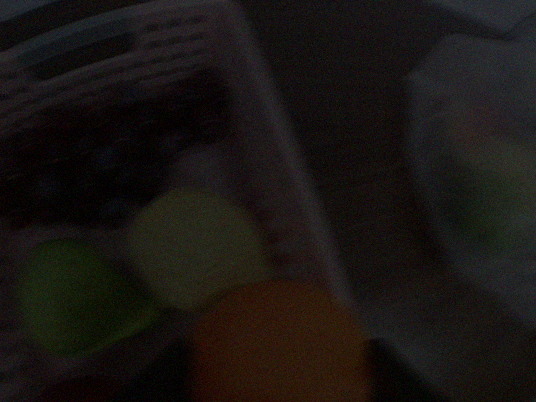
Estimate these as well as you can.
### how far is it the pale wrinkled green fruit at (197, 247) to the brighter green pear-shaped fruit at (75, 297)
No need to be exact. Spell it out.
Seven centimetres

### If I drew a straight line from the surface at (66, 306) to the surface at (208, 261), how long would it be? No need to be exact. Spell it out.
Eight centimetres

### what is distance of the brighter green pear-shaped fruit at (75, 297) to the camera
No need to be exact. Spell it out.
Eleven centimetres

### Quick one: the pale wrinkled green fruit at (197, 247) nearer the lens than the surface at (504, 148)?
Yes

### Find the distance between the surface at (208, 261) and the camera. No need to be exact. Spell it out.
Thirteen centimetres

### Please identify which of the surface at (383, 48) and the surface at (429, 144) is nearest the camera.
The surface at (429, 144)

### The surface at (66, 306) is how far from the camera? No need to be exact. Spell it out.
Eleven centimetres

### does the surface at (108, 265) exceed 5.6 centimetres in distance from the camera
Yes

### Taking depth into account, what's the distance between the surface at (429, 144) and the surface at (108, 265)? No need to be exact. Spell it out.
Twenty-six centimetres

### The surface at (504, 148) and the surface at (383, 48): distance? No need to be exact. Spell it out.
Twenty centimetres

